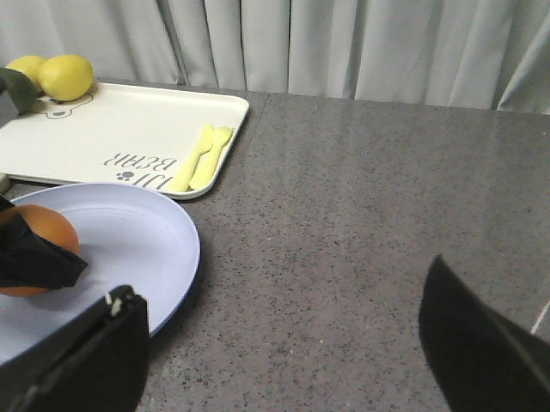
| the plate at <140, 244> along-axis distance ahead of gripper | 26.9 cm |
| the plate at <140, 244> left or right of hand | left |
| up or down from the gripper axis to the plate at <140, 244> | down |
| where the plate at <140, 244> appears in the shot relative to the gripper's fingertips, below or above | above |
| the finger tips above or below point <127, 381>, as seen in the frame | above |
